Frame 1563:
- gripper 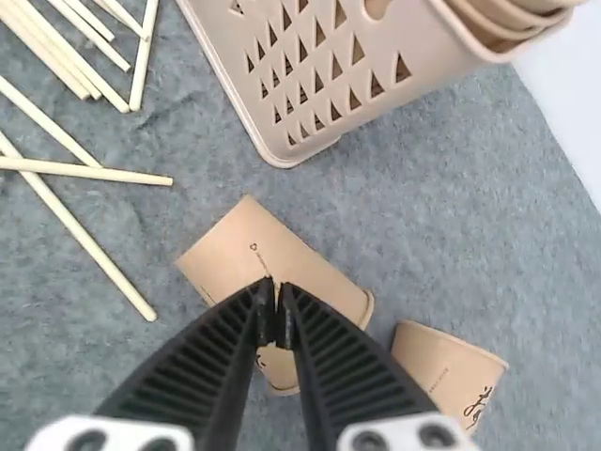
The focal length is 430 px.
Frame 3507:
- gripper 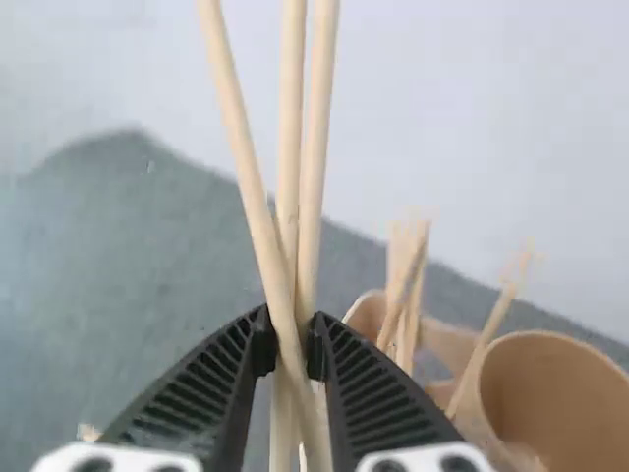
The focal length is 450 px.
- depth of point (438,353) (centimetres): 43.6
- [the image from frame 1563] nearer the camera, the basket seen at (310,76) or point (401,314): basket seen at (310,76)
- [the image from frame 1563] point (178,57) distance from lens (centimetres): 25.7
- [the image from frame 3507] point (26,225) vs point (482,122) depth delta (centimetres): 18.6
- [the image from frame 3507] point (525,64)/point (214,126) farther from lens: point (214,126)
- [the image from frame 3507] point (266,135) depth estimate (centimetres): 54.1
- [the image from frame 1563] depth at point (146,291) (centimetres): 23.1
